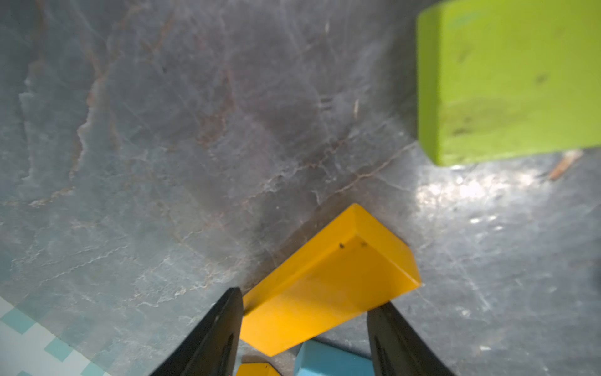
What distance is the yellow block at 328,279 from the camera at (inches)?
The scene depth at the yellow block at 328,279 is 2.8 inches.
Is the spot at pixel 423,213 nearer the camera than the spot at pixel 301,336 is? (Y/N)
Y.
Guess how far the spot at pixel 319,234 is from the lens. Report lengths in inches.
Relative to the camera, the spot at pixel 319,234 sits at a depth of 3.1 inches.
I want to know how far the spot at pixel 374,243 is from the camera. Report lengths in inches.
The spot at pixel 374,243 lies at roughly 2.5 inches from the camera.
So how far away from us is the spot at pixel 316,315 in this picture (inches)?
Measured from the camera, the spot at pixel 316,315 is 3.3 inches away.
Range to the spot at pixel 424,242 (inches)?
In this image, the depth of the spot at pixel 424,242 is roughly 3.0 inches.
